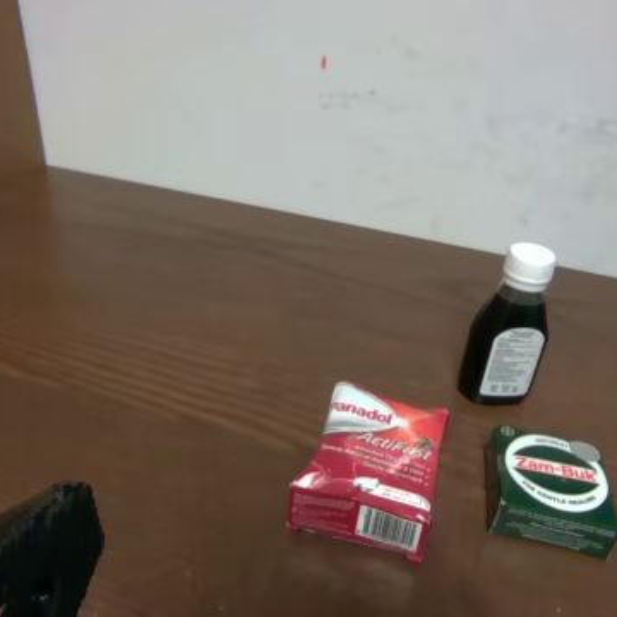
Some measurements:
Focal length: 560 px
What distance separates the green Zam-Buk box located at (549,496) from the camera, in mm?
288 mm.
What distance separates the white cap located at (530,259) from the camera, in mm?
335 mm.
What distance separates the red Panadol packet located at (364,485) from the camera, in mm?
267 mm.
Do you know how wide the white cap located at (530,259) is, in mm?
29 mm.
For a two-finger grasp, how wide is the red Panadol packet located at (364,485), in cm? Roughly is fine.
6 cm.
